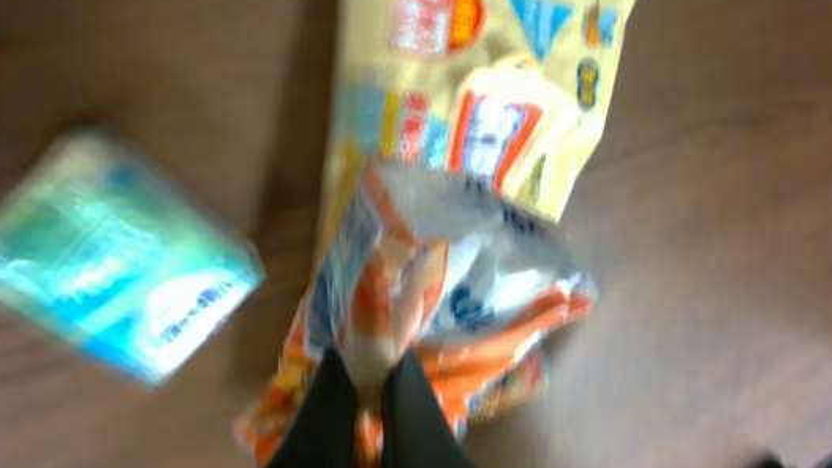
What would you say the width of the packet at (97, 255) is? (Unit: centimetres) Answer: 7.6 cm.
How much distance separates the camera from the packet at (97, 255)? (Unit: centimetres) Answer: 15.8 cm.
